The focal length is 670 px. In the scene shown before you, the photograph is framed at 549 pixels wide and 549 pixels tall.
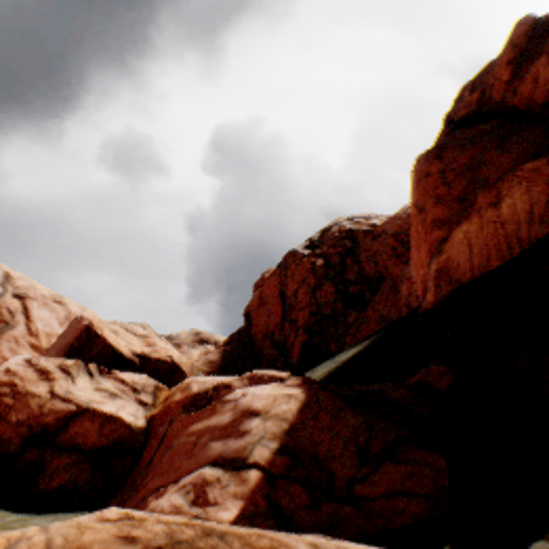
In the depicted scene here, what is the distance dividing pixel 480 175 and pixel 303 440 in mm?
14338

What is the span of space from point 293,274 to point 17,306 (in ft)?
115

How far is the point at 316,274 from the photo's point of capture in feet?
152

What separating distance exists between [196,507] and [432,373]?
8.18 m

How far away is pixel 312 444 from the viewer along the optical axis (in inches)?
605

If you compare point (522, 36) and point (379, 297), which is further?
point (379, 297)

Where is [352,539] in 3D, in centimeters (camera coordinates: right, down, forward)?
(123, 467, 1268)

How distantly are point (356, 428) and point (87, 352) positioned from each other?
1114cm

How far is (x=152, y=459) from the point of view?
18.1m

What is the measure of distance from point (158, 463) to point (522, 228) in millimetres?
14225

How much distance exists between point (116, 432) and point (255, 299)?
1276 inches

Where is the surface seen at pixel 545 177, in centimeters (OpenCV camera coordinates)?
(840, -316, 2353)

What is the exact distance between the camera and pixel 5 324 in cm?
6619

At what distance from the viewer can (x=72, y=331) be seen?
23.5m

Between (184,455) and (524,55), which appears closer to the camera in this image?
(184,455)

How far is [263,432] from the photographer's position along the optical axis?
15.5 metres

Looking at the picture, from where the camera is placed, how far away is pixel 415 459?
586 inches

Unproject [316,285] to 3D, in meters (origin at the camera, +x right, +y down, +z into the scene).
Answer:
(2.35, 0.65, 45.29)

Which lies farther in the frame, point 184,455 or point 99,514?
point 184,455

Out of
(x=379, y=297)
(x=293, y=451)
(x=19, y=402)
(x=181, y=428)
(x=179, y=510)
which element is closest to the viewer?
(x=179, y=510)

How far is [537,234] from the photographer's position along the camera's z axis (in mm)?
23667

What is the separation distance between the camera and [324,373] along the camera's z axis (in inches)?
1230

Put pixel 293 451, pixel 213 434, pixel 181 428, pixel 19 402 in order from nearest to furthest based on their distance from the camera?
pixel 293 451
pixel 213 434
pixel 181 428
pixel 19 402
